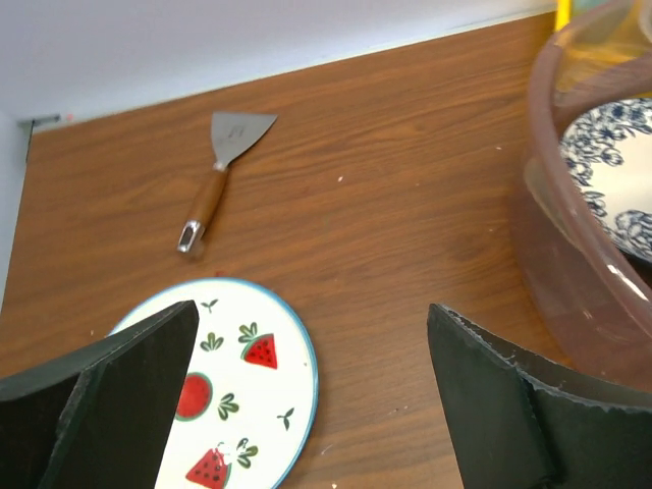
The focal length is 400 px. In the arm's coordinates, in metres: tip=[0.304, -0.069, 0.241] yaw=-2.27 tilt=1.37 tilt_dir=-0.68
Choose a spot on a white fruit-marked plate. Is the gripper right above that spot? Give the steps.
White fruit-marked plate: at (248, 402)
Where the gripper would land: (346, 406)
Gap right in the image: about -0.081 m
Gap up in the image: about 0.001 m
Image right, in the arm's axes = (cos(yaw), sin(yaw)) = (cos(-2.27), sin(-2.27)) = (-0.644, -0.765)
Image up, in the arm's axes = (-sin(yaw), cos(yaw)) = (0.765, -0.644)
Move = gap right * image right + gap up * image up = -0.081 * (-0.644, -0.765) + 0.001 * (0.765, -0.644) = (0.053, 0.061) m
New position = tip + move = (0.304, -0.069) + (0.053, 0.061) = (0.357, -0.008) m
Distance to move = sqrt(0.053^2 + 0.061^2) = 0.081 m
Lined up (within 0.02 m)? 0.081 >= 0.02, so no
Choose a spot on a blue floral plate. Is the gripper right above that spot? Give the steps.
Blue floral plate: at (605, 147)
Where the gripper would land: (346, 406)
Gap right in the image: about 0.279 m
Gap up in the image: about 0.242 m
Image right, in the arm's axes = (cos(yaw), sin(yaw)) = (cos(-2.27), sin(-2.27)) = (-0.644, -0.765)
Image up, in the arm's axes = (-sin(yaw), cos(yaw)) = (0.765, -0.644)
Move = gap right * image right + gap up * image up = 0.279 * (-0.644, -0.765) + 0.242 * (0.765, -0.644) = (0.005, -0.369) m
New position = tip + move = (0.304, -0.069) + (0.005, -0.369) = (0.309, -0.438) m
Distance to move = sqrt(0.005^2 + (-0.369)^2) = 0.369 m
Lined up (within 0.02 m)? 0.369 >= 0.02, so no
